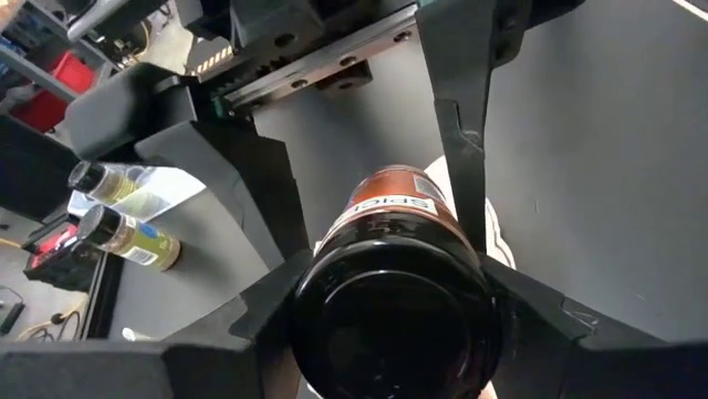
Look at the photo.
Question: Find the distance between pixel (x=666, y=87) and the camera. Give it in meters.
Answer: 0.279 meters

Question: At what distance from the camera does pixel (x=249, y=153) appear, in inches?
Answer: 5.4 inches

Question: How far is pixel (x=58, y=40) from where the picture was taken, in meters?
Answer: 2.618 meters

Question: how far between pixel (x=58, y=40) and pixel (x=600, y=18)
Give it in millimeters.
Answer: 3493 millimeters

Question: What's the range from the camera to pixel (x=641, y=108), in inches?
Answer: 11.1 inches

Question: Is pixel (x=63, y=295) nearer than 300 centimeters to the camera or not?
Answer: Yes

